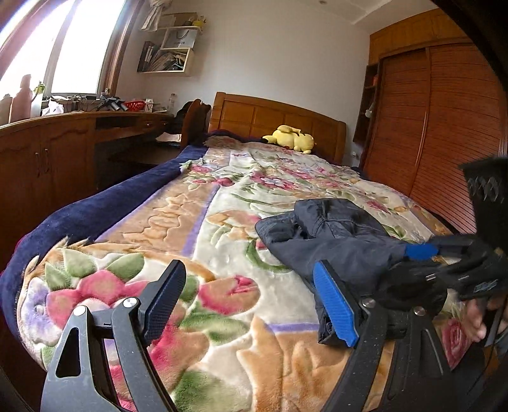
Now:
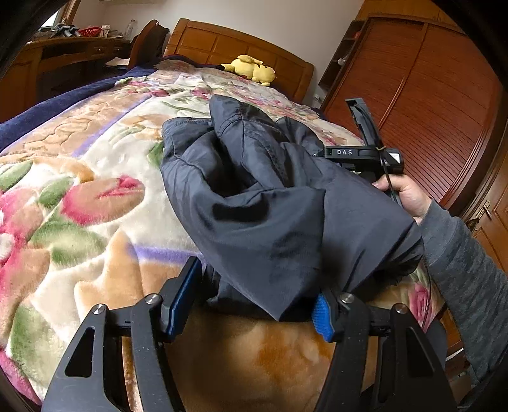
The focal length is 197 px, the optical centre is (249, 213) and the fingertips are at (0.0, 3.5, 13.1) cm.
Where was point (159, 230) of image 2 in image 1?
[280, 312]
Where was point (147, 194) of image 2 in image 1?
[261, 289]
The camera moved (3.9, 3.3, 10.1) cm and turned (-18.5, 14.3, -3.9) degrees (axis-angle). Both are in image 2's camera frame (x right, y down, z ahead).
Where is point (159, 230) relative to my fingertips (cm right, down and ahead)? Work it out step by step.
Match in image 1: (280, 312)
Lens distortion: too large to triangulate
Depth by eye ~ 12.8 cm
Right of the camera ~ -6.3 cm
Down from the camera ~ 1.2 cm
From the fingertips = (right, down, depth) - fingertips = (-6.3, 1.2, 12.8) - (0.0, 3.5, 13.1) = (-6.3, -2.3, -0.3) cm
Between the fingers? no
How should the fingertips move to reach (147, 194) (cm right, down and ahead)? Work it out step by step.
Match in image 1: (261, 289)
Lens distortion: too large to triangulate
Depth by eye ~ 15.5 cm
Right of the camera ~ -8.9 cm
Down from the camera ~ -1.7 cm
From the fingertips = (right, down, depth) - fingertips = (-8.9, -1.7, 15.5) - (0.0, 3.5, 13.1) = (-8.9, -5.2, 2.4) cm
Between the fingers? no
